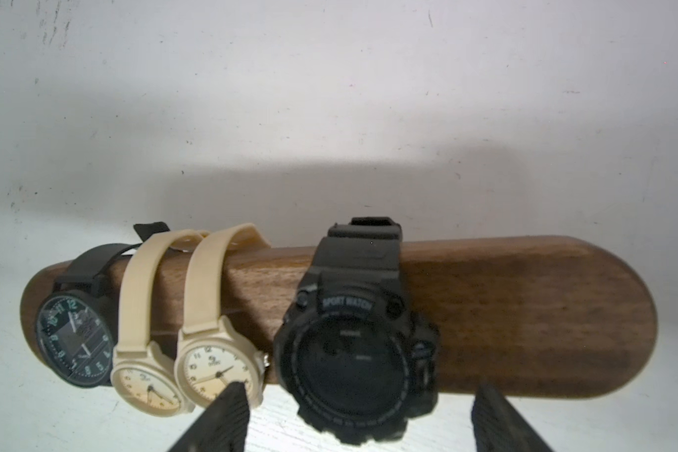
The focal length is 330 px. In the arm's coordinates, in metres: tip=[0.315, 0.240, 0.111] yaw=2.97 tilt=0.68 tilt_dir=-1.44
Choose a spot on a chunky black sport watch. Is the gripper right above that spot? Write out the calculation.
Chunky black sport watch: at (352, 364)
Where the gripper would land: (366, 389)
Gap right in the picture ≈ -0.004 m
Gap up in the picture ≈ 0.006 m
Picture right, in the arm's axes = (cos(yaw), sin(yaw)) = (cos(2.97), sin(2.97)) = (-0.985, 0.171)
Picture up, in the arm's axes = (-sin(yaw), cos(yaw)) = (-0.171, -0.985)
Move = gap right × picture right + gap up × picture up = -0.004 × (-0.985, 0.171) + 0.006 × (-0.171, -0.985) = (0.003, -0.007) m
New position = tip + move = (0.315, 0.240) + (0.003, -0.007) = (0.318, 0.233) m
Distance to move = √(0.003² + (-0.007)²) = 0.008 m
Lined up (within 0.02 m)? 0.008 < 0.02, so yes
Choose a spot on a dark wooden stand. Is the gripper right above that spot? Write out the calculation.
Dark wooden stand: at (519, 319)
Where the gripper would land: (366, 389)
Gap right in the picture ≈ 0.049 m
Gap up in the picture ≈ 0.021 m
Picture right, in the arm's axes = (cos(yaw), sin(yaw)) = (cos(2.97), sin(2.97)) = (-0.985, 0.171)
Picture up, in the arm's axes = (-sin(yaw), cos(yaw)) = (-0.171, -0.985)
Move = gap right × picture right + gap up × picture up = 0.049 × (-0.985, 0.171) + 0.021 × (-0.171, -0.985) = (-0.052, -0.012) m
New position = tip + move = (0.315, 0.240) + (-0.052, -0.012) = (0.263, 0.228) m
Distance to move = √((-0.052)² + (-0.012)²) = 0.053 m
Lined up (within 0.02 m)? 0.053 ≥ 0.02, so no
